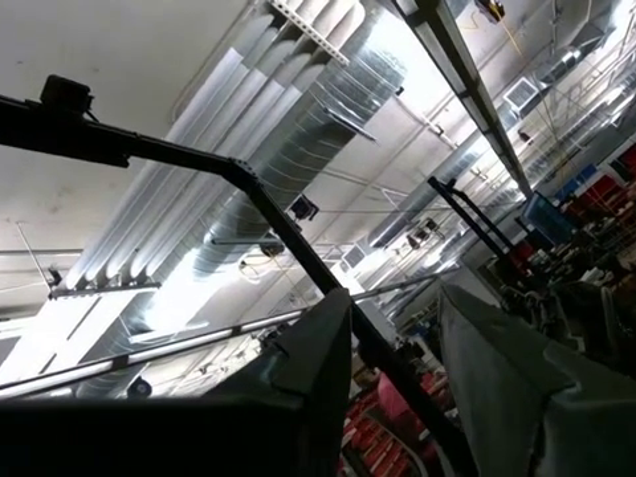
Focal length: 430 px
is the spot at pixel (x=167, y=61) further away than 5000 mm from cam no
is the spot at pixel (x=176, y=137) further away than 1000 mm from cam yes
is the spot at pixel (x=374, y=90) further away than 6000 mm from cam no
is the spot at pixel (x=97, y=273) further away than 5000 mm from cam no
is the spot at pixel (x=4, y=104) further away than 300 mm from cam yes
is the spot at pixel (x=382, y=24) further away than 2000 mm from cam yes
